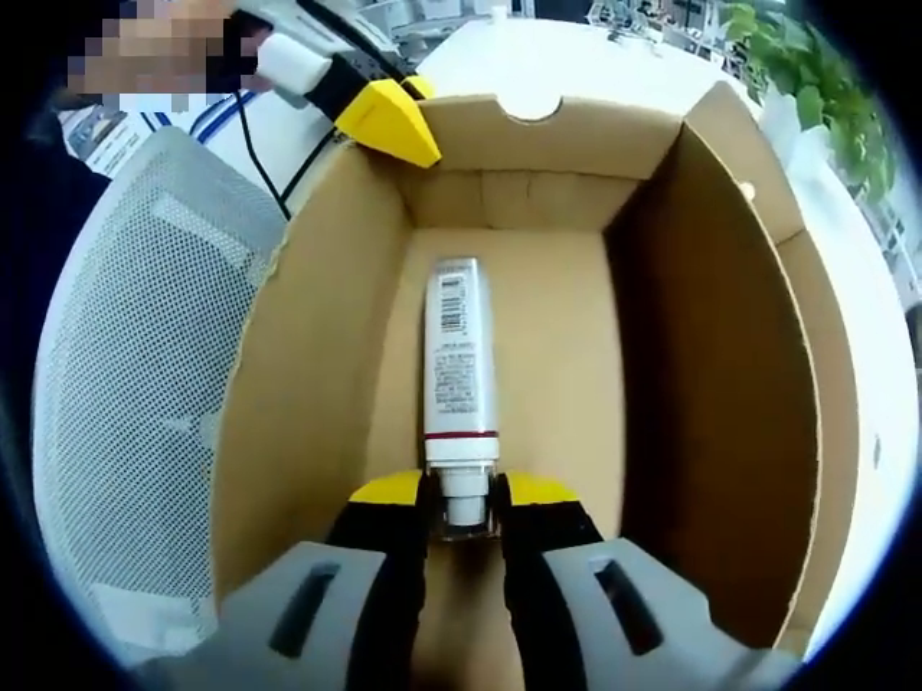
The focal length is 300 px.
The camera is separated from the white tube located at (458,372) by 11 cm.
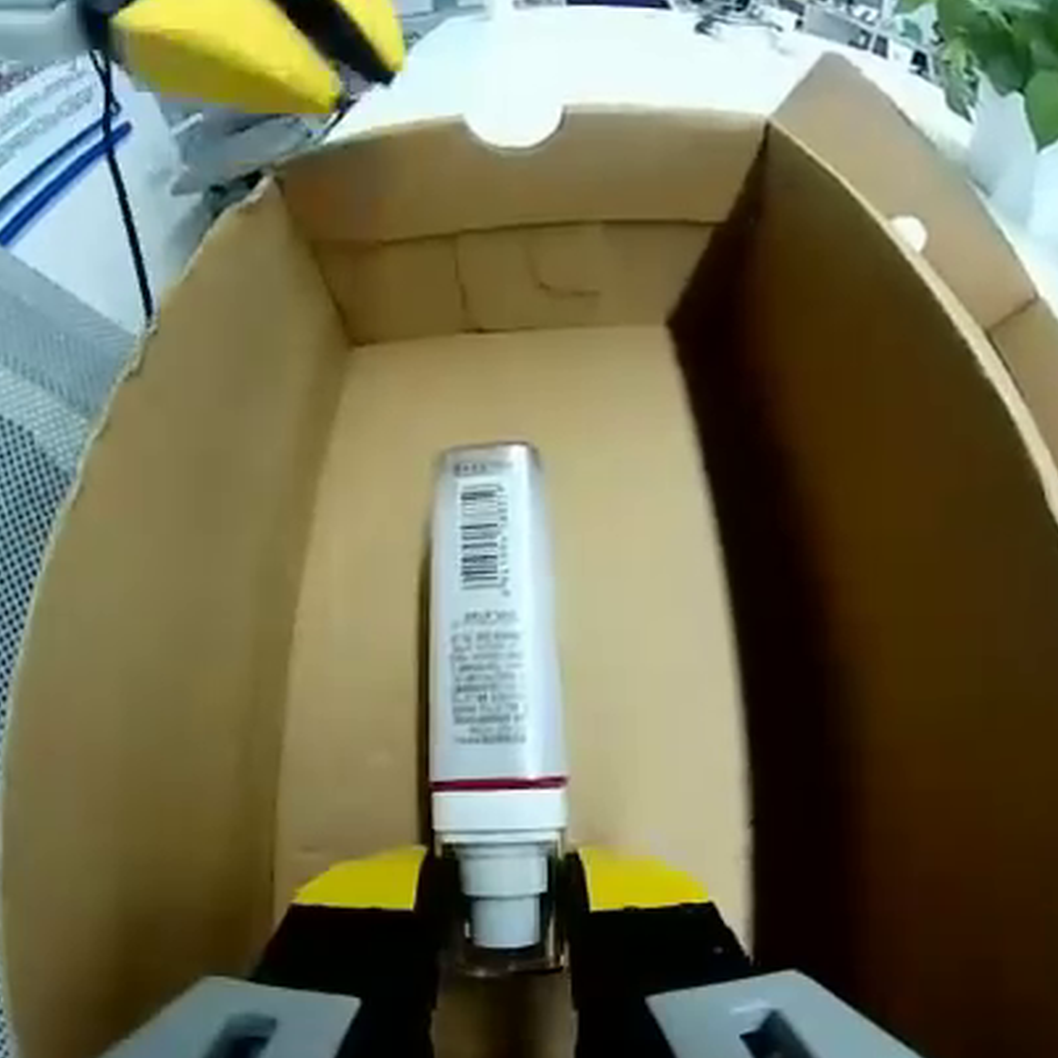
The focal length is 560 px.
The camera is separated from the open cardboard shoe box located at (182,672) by 10 cm.
